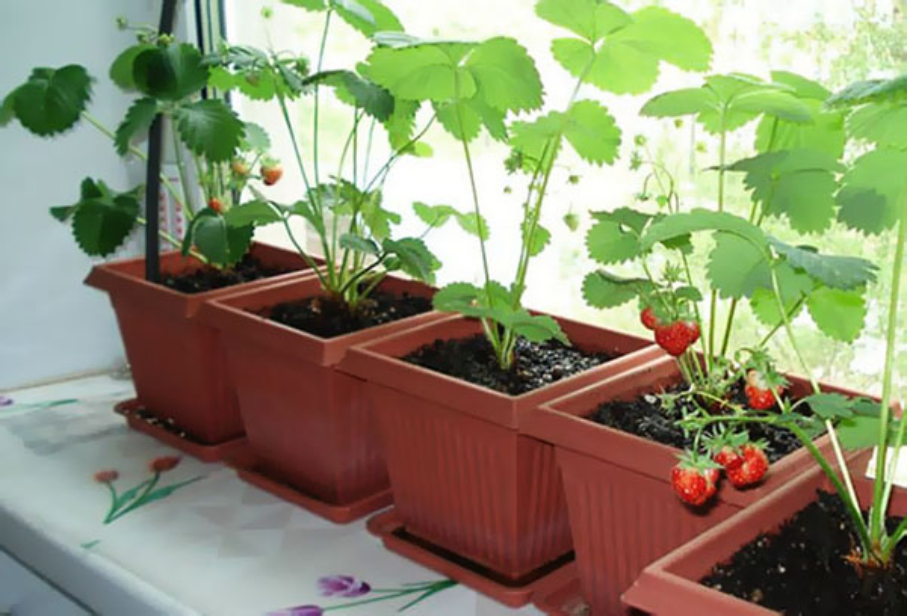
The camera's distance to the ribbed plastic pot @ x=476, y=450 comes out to 116 centimeters.
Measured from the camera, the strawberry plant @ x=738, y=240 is 102 centimeters away.
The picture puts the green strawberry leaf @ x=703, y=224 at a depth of 96 centimeters.
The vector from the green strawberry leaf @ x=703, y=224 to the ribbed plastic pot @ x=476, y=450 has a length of 28 centimeters.
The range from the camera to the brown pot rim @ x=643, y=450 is 105 centimeters.
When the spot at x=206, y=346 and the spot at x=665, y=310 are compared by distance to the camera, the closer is the spot at x=665, y=310.
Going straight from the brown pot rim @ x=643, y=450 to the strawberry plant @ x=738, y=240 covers 14 centimeters.
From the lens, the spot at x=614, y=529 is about 110 centimeters away.
